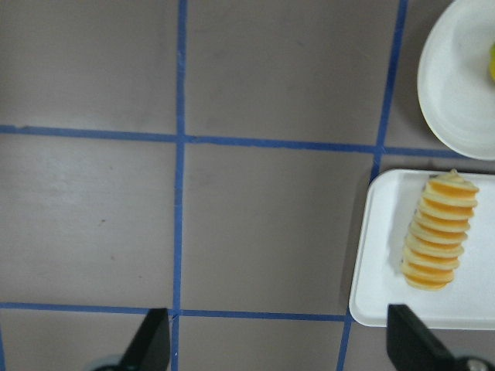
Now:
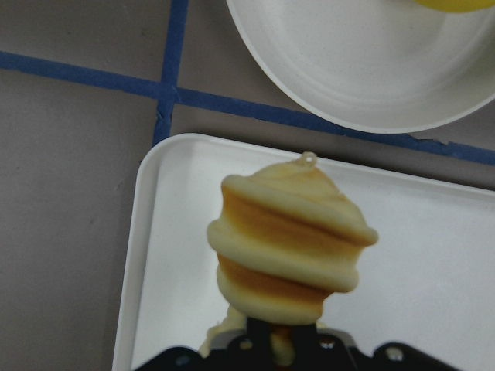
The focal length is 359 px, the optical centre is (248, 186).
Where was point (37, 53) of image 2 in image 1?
[315, 140]
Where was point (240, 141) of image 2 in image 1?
[416, 169]
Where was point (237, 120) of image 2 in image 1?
[415, 159]
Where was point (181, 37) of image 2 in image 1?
[386, 122]
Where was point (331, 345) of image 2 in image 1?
on the gripper
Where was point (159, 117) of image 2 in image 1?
[375, 163]
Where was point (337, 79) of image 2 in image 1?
[469, 132]
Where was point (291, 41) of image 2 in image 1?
[445, 117]
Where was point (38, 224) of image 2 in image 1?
[311, 224]
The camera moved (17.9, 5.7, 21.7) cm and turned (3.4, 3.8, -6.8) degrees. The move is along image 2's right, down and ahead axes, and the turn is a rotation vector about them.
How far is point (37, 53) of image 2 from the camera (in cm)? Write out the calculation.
Same point in image 1: (315, 140)
Lens distortion: small
With the camera's turn undone = (315, 140) rotated by (-3.4, -3.8, 6.8) degrees = (294, 169)
Disparity in x = 294 - 37 = 257 px
Pixels from centre = 294 - 248 = 46 px
Depth = (focal length · move right - pixels from centre · move ahead) / disparity = (359 · 17.9 - 46 · 21.7) / 257 = (6426.1 - 998.2) / 257 = 5427.9 / 257 = 21.1 cm
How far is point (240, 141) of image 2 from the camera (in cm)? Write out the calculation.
Same point in image 1: (416, 169)
Lens distortion: small
With the camera's turn undone = (416, 169) rotated by (-3.4, -3.8, 6.8) degrees = (387, 209)
Disparity in x = 387 - 240 = 147 px
Pixels from centre = 387 - 248 = 139 px
Depth = (focal length · move right - pixels from centre · move ahead) / disparity = (359 · 17.9 - 139 · 21.7) / 147 = (6426.1 - 3016.3) / 147 = 3409.8 / 147 = 23.2 cm
